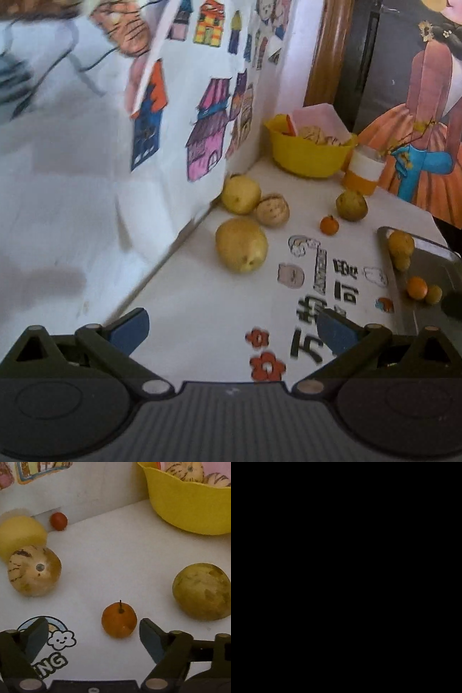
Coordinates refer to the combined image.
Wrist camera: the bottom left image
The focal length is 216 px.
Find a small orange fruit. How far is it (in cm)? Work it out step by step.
Pixel: (119, 620)
Edge pixels: (111, 604), (127, 637)
Apparent size = √((127 - 111)² + (637 - 604)²) = 37 px
True size ≈ 3.1 cm
Distance from the camera = focal length · true size / apparent size = 216 · 3.1 / 37 = 18.1 cm
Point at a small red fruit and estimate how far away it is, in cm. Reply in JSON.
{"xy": [58, 521], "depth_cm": 28.4}
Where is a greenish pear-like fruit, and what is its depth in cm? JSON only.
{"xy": [205, 593], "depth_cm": 16.0}
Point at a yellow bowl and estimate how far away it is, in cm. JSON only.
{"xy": [195, 508], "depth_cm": 24.9}
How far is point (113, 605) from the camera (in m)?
0.17
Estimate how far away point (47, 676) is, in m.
0.15
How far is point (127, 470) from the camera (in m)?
0.33
